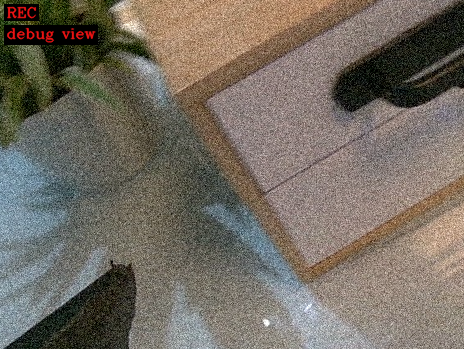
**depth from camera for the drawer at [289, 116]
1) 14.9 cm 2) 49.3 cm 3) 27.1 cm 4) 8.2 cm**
3)

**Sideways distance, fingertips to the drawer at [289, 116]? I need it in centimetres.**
0.8 cm to the left

